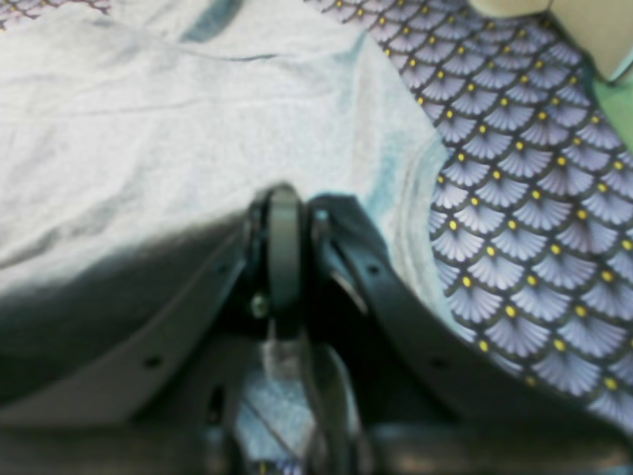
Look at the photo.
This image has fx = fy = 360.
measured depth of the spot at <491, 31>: 338 millimetres
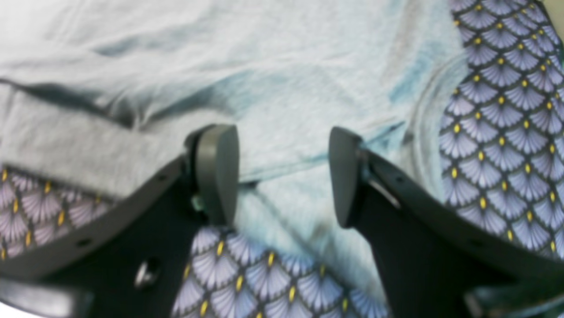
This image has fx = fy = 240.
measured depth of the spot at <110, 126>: 187 millimetres
